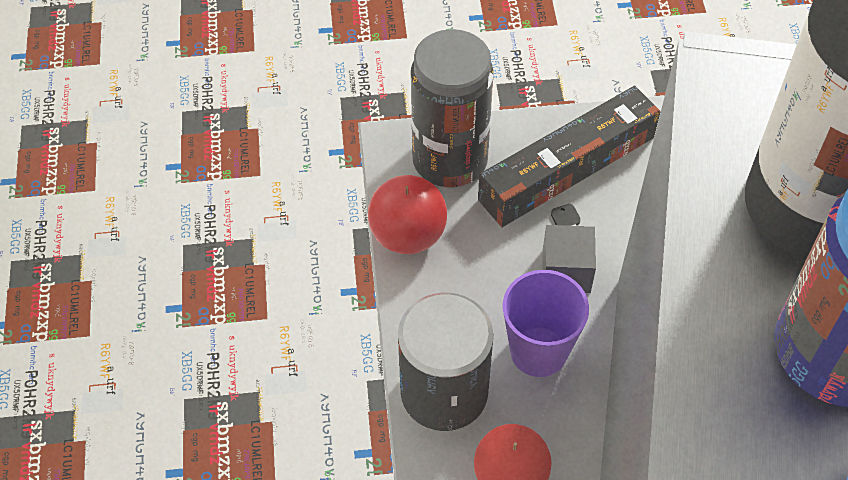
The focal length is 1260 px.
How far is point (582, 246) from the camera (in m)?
1.093
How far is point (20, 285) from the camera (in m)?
2.113
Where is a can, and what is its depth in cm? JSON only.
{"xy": [445, 360], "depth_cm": 95.9}
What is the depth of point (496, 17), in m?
2.429
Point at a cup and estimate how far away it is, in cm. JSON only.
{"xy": [543, 319], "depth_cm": 108.6}
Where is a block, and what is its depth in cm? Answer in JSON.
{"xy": [571, 253], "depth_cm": 108.9}
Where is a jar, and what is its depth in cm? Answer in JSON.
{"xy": [451, 107], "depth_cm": 107.1}
